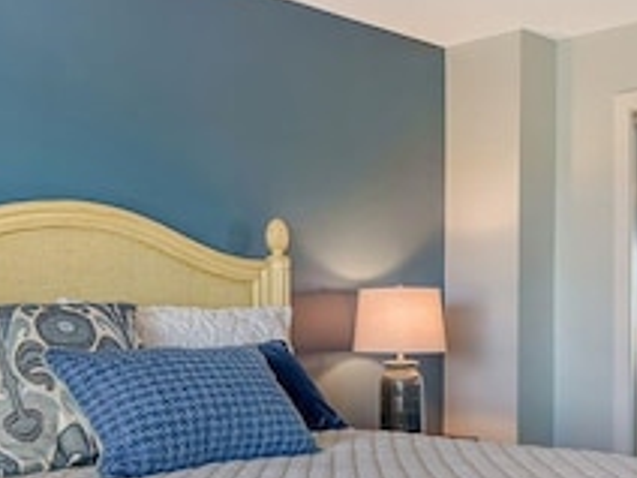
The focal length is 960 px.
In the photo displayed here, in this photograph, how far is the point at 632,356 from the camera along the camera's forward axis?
157 inches

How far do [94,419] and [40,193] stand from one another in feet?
3.41

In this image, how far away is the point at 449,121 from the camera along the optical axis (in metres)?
4.30

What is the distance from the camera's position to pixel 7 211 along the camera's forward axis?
274 cm

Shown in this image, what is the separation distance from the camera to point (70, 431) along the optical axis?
85.3 inches

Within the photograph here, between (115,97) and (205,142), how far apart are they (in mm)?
387

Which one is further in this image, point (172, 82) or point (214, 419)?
point (172, 82)

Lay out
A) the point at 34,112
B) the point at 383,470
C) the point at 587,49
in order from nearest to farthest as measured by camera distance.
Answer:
the point at 383,470, the point at 34,112, the point at 587,49

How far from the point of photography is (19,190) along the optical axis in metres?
2.87

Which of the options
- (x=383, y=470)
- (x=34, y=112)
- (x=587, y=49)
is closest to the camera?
(x=383, y=470)

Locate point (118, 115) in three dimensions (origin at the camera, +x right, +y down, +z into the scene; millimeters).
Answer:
(-652, -394, 3129)

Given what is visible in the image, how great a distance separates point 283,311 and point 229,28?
3.56 feet

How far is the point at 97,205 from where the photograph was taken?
2.97m

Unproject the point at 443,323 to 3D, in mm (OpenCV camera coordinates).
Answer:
(496, 344, 3853)

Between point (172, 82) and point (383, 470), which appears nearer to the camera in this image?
point (383, 470)

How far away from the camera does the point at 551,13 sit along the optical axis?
3.93m

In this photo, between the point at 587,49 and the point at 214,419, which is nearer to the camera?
the point at 214,419

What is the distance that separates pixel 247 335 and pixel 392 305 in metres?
0.86

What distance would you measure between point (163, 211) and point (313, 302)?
0.79 m

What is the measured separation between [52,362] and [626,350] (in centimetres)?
259

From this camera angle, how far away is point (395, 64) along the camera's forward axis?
4.13 m

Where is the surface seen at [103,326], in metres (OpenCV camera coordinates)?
(-0.56, 0.23, 2.47)

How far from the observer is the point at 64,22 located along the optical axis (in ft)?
9.93
